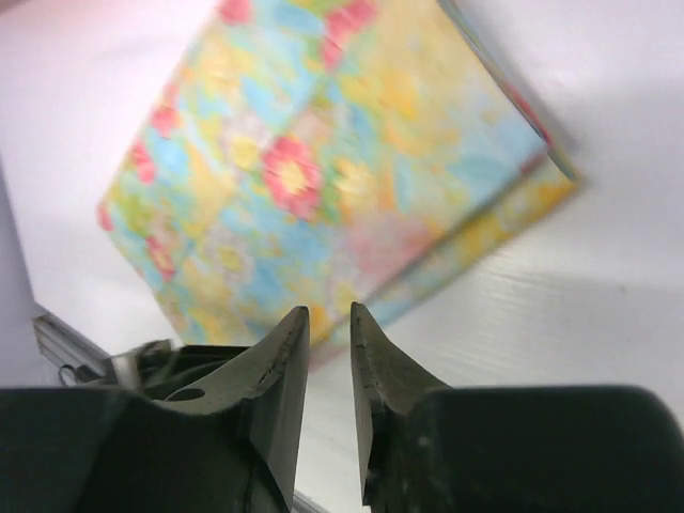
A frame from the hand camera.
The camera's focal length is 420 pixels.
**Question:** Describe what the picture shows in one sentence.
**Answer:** A folded piece of colorful floral fabric lies on a white surface in front of two black gripper fingers.

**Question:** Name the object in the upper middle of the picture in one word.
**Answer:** Fabric

**Question:** Is pixel (76, 277) or is pixel (247, 454) the farther one from the camera? Use a full sentence.
**Answer:** Of pixel (76, 277) and pixel (247, 454), the one farther from the camera is pixel (76, 277).

**Question:** Could you estimate how far pixel (274, 241) is from the camera (mm)? Use a full sentence.
**Answer:** Judging by eye, pixel (274, 241) is 288 mm from the camera.

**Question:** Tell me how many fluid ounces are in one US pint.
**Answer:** One US pint contains 16 US fluid ounces.

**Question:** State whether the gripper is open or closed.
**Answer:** The gripper is slightly open, with a narrow gap between its fingertips.

**Question:** Tell me if the flowered skirt at (321, 160) is nearer to the camera than 300 mm.
**Answer:** yes

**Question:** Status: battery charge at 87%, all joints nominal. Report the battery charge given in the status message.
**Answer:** 87%

